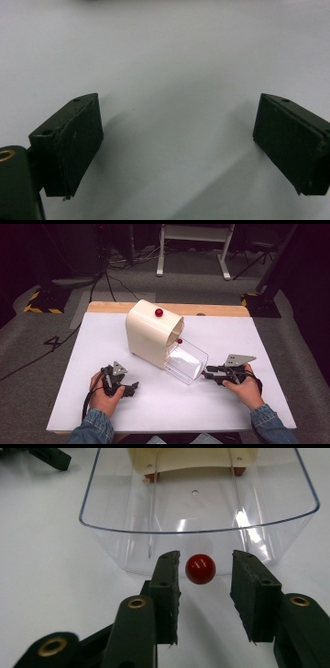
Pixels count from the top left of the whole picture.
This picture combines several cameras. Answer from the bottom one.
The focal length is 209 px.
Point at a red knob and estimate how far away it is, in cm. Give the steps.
Pixel: (199, 568)
Edges: (185, 569), (216, 569)
Size in pixels = 216 − 185 = 31 px
True size ≈ 1.5 cm
Distance = focal length × true size / size in pixels = 209 × 1.5 / 31 = 10.1 cm
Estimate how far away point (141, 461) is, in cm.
21.9
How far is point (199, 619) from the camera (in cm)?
13.3
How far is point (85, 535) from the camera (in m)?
0.18
